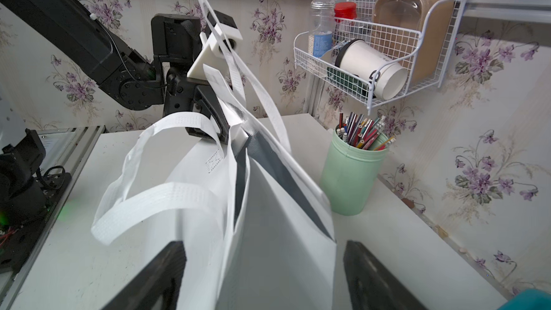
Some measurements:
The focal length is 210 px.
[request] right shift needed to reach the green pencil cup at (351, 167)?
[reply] yes
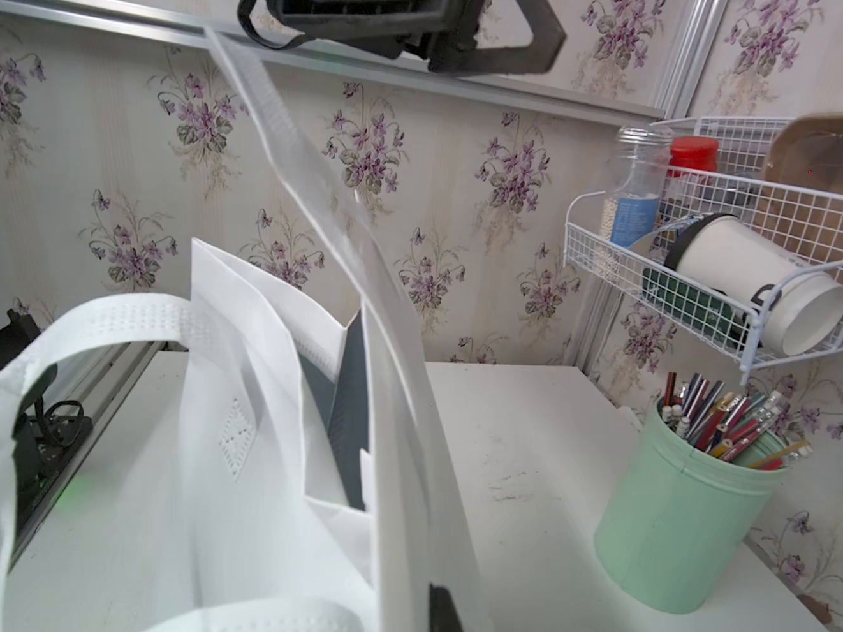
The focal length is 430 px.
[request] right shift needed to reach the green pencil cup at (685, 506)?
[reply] yes
